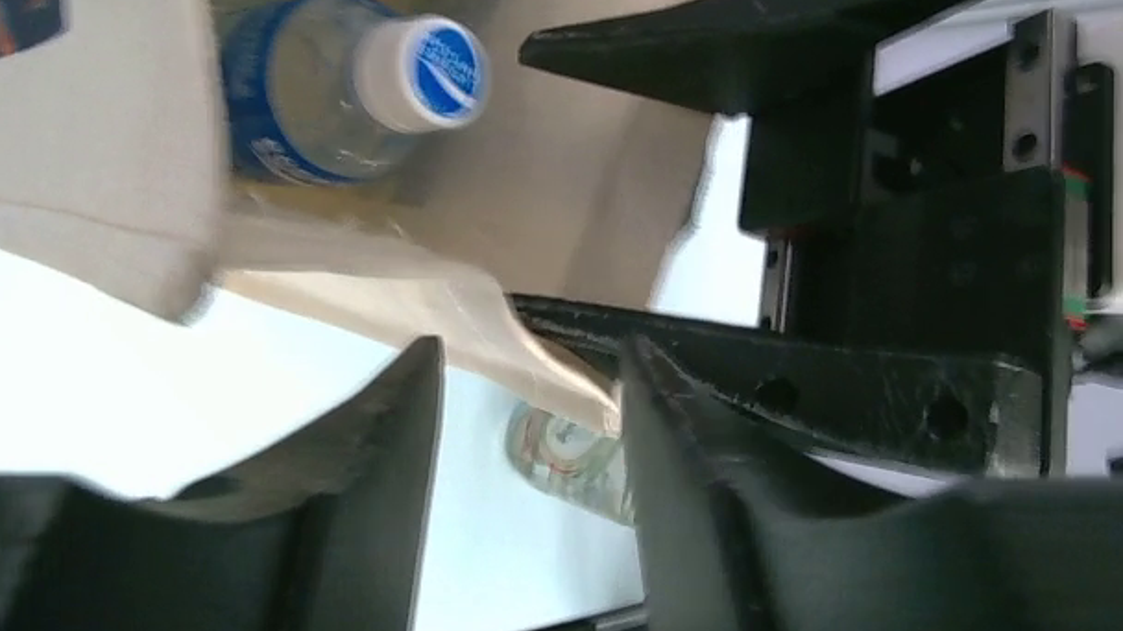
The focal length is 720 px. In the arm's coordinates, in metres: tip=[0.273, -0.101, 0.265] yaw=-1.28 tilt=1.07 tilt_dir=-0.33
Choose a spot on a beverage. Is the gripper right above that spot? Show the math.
Beverage: at (340, 82)
Going straight down, the gripper lands at: (123, 265)
Error right in the image ~ 0.007 m
Error up in the image ~ 0.063 m
Image right, in the arm's axes = (cos(yaw), sin(yaw)) = (cos(-1.28), sin(-1.28)) = (0.287, -0.958)
Image up, in the arm's axes = (-sin(yaw), cos(yaw)) = (0.958, 0.287)
Move = error right * image right + error up * image up = 0.007 * (0.287, -0.958) + 0.063 * (0.958, 0.287) = (0.062, 0.011) m
Target = tip + move = (0.273, -0.101) + (0.062, 0.011) = (0.335, -0.090) m
Length of the move = sqrt(0.062**2 + 0.011**2) = 0.063 m
Lined up (within 0.02 m)? 0.063 >= 0.02, so no
